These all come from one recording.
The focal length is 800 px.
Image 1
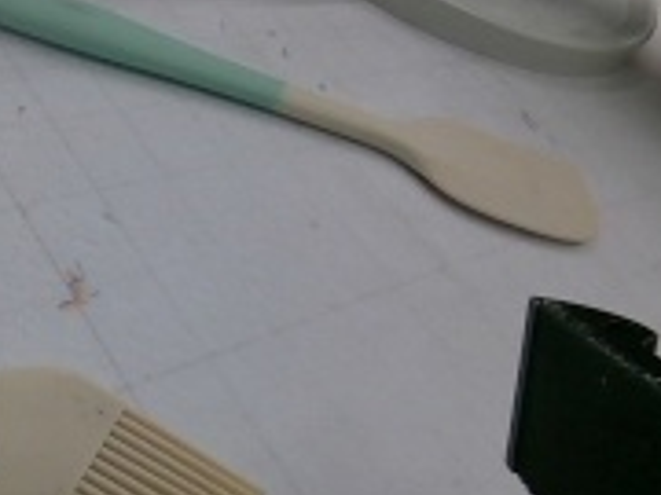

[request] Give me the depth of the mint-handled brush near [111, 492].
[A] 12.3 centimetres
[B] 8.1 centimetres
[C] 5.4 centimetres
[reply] [A]
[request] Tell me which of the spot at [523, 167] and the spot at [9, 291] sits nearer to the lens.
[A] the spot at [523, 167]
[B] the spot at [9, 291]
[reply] [B]
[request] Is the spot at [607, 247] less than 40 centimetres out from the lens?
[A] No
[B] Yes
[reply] [B]
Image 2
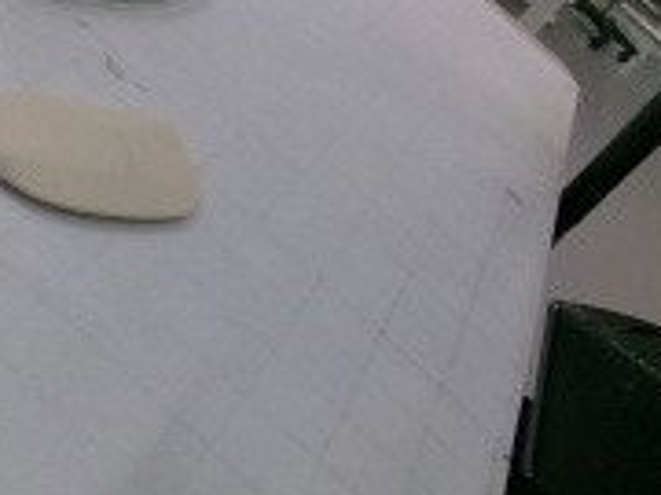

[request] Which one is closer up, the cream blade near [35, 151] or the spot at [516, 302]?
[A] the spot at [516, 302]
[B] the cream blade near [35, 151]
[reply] [B]
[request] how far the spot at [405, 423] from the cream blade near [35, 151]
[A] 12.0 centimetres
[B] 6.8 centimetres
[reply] [A]
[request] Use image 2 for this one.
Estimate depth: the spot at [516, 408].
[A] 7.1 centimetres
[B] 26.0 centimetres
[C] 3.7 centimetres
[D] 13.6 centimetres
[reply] [B]
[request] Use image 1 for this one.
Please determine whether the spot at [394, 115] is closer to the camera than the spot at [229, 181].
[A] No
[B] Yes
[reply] [A]
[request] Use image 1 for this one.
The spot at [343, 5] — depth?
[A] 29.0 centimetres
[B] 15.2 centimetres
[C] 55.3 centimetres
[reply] [A]
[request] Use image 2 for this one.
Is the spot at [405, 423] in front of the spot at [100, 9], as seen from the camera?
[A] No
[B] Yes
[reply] [B]
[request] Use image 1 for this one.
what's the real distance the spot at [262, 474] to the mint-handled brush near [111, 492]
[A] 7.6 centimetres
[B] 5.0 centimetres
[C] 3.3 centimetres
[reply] [C]
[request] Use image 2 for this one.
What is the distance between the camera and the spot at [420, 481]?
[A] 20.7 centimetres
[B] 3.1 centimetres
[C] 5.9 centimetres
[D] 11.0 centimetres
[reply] [A]
